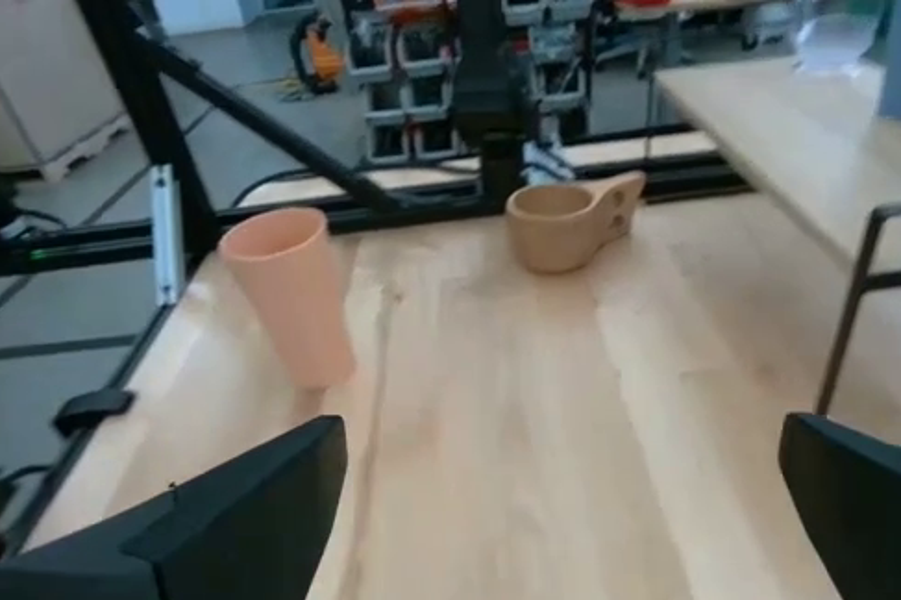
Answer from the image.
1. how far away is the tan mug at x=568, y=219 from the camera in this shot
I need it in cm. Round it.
approx. 56 centimetres
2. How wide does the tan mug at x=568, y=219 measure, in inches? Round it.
approx. 3 inches
